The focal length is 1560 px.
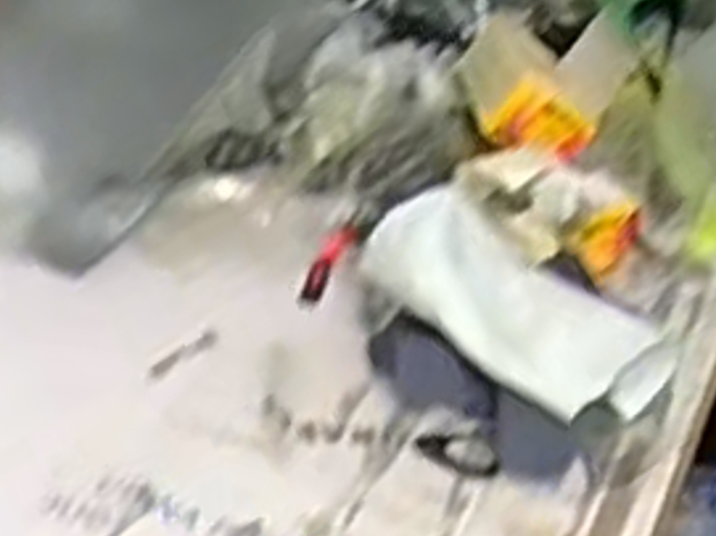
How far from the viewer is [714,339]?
0.87 meters

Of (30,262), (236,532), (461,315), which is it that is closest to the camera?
(236,532)

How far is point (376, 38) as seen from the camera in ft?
3.45

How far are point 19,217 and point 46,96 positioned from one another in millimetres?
80

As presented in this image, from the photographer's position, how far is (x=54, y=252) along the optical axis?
886 mm

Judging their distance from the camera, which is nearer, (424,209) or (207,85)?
(424,209)

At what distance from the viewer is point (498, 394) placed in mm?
764

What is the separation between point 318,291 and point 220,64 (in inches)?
7.45

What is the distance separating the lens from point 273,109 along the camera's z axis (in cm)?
93.7

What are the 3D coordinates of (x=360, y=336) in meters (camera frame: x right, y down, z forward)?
(0.001, 0.036, 0.823)

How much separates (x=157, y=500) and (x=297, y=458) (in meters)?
0.07

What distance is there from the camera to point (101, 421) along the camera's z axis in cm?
75.9

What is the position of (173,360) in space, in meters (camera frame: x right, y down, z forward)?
(-0.095, 0.048, 0.808)

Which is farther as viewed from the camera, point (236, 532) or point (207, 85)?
point (207, 85)

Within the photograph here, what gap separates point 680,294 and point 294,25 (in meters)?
0.30

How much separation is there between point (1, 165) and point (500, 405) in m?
0.34

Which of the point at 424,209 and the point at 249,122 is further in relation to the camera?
the point at 249,122

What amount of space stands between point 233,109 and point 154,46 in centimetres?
7.2

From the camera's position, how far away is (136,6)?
3.191 feet

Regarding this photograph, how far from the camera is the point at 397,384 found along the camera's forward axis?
0.79m

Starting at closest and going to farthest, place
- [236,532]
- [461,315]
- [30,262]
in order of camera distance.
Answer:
1. [236,532]
2. [461,315]
3. [30,262]

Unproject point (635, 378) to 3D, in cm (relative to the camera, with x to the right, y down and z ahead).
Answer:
(13.7, 5.5, 77.2)

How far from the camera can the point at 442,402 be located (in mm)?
777
